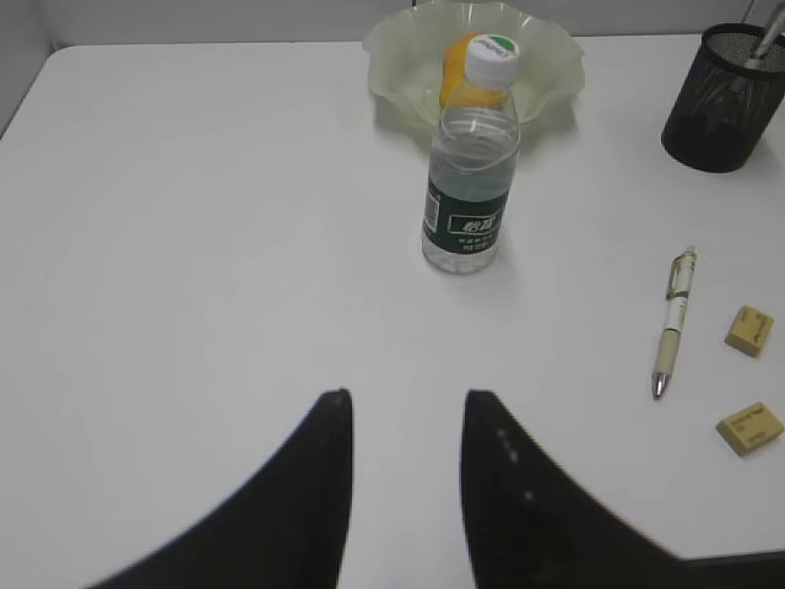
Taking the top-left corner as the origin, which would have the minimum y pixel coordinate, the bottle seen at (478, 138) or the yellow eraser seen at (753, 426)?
the bottle
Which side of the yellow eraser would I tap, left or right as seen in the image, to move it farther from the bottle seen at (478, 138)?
left
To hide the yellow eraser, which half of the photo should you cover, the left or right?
right
